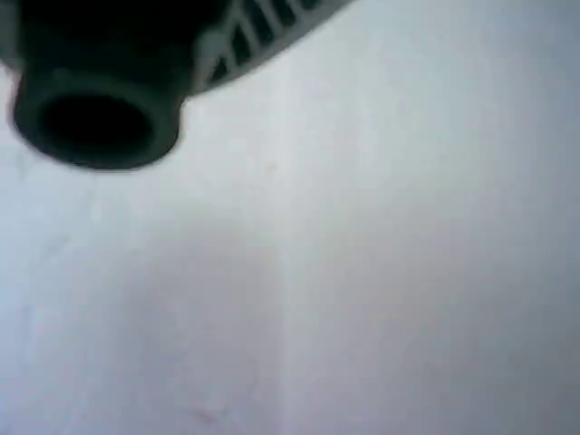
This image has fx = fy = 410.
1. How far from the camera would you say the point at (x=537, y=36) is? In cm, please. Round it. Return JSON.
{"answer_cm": 17}
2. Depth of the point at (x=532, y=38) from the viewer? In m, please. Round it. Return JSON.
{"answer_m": 0.17}
